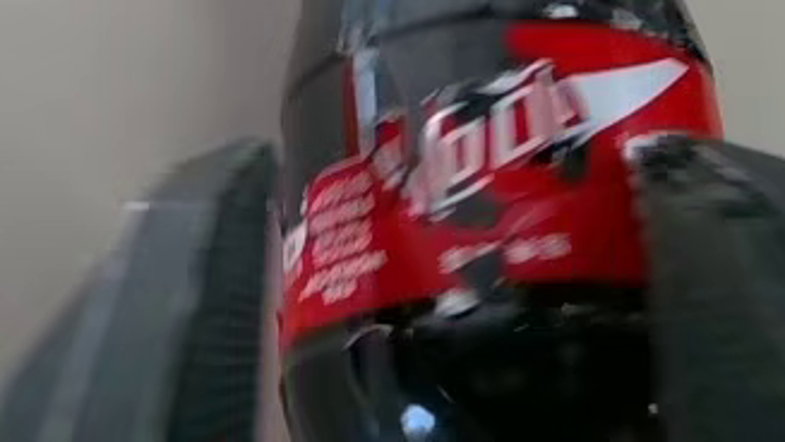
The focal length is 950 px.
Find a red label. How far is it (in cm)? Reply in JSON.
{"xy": [531, 142], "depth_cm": 9.7}
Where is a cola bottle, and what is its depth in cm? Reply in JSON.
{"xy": [493, 42], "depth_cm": 10.5}
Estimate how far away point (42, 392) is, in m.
0.063
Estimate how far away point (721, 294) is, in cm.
7.5
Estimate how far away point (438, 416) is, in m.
0.087
